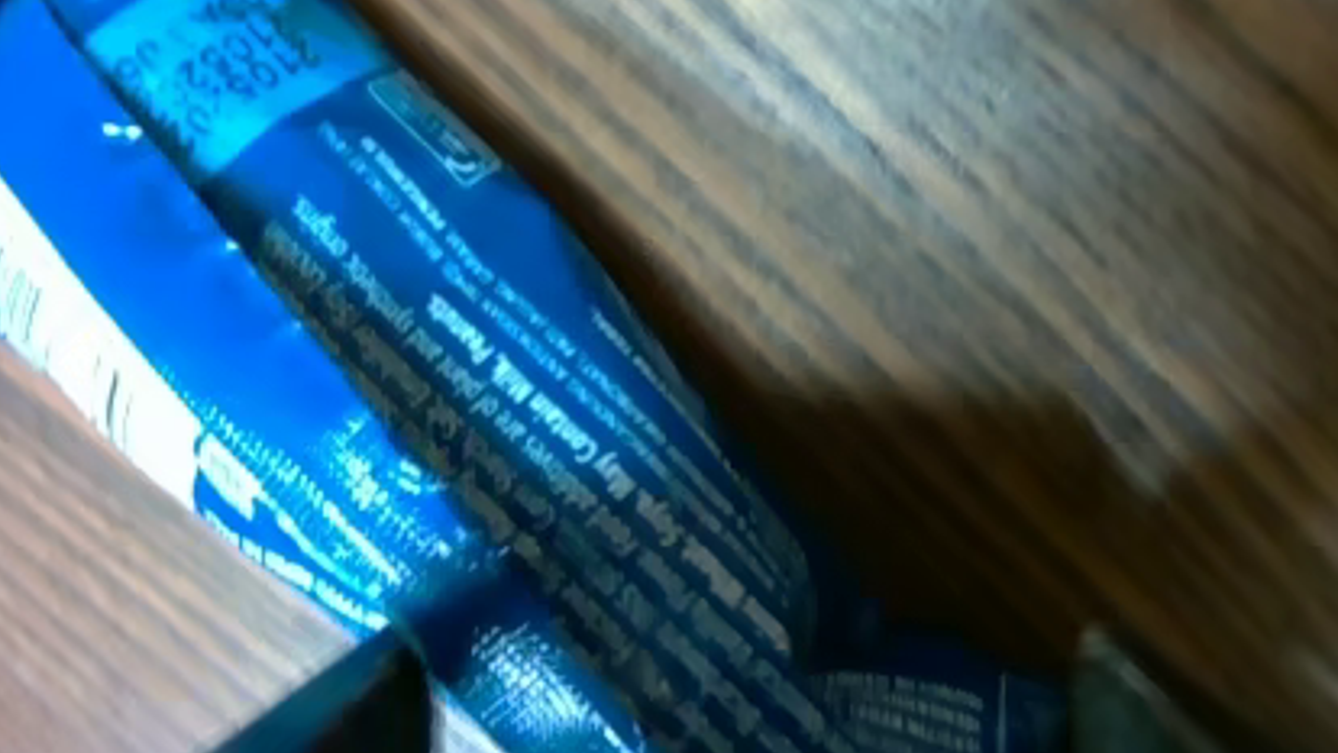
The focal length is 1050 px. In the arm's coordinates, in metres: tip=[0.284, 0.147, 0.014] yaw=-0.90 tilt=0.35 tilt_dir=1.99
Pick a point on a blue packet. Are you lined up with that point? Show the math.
Blue packet: at (185, 185)
Going straight down, the gripper lands at: (744, 680)
Error right in the picture ≈ -0.055 m
Error up in the picture ≈ 0.041 m
Picture right, in the arm's axes = (cos(yaw), sin(yaw)) = (cos(-0.90), sin(-0.90)) = (0.622, -0.783)
Picture up, in the arm's axes = (-sin(yaw), cos(yaw)) = (0.783, 0.622)
Move = error right × picture right + error up × picture up = -0.055 × (0.622, -0.783) + 0.041 × (0.783, 0.622) = (-0.002, 0.069) m
Goal = tip + move = (0.284, 0.147) + (-0.002, 0.069) = (0.282, 0.216) m
Distance to move = √((-0.002)² + 0.069²) = 0.069 m
Lined up (within 0.02 m)? 0.069 ≥ 0.02, so no
